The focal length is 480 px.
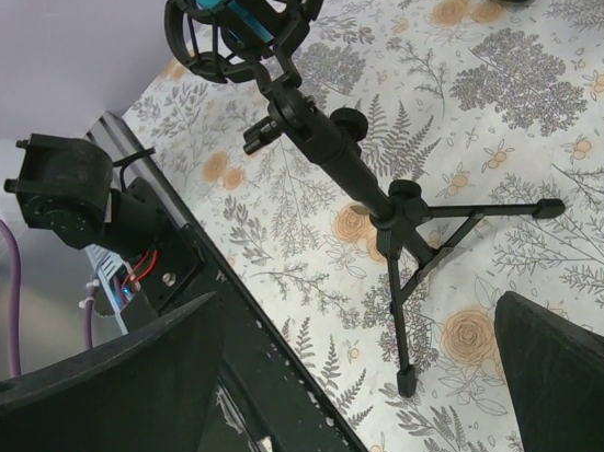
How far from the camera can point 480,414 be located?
292 mm

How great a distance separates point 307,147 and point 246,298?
258mm

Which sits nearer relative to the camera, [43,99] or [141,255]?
[141,255]

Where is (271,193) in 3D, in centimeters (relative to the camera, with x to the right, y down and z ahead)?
(-2.9, -3.3, 49.2)

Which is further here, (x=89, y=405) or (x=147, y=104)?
(x=147, y=104)

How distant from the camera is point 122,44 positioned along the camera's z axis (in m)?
0.736

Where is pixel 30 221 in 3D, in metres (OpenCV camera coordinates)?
(-0.246, -0.003, 0.464)

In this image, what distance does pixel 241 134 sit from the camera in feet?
1.845

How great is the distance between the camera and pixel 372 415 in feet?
1.093

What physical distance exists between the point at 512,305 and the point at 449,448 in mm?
213

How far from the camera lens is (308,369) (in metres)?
0.380

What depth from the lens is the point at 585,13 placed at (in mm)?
374

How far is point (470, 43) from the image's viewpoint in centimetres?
43.0

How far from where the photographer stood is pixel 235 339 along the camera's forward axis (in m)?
0.434

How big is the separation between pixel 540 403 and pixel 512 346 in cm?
2.2

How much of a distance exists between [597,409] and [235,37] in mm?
240

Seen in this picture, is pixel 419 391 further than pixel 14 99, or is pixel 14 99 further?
pixel 14 99

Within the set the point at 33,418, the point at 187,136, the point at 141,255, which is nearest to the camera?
the point at 33,418

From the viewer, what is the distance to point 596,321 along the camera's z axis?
275 millimetres

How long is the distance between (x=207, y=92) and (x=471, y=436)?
1.711 feet

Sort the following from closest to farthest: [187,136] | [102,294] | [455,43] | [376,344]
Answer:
[376,344], [455,43], [102,294], [187,136]

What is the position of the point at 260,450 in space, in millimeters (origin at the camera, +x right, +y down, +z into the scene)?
(-32, 176, 370)

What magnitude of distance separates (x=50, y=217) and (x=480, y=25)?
43.2 cm
